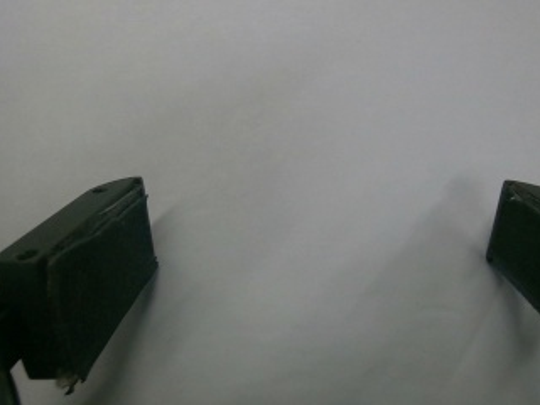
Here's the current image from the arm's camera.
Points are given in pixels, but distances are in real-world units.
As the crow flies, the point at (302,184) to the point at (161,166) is 0.05 m.
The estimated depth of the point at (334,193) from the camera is 0.12 m.
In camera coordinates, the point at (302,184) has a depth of 0.12 m.
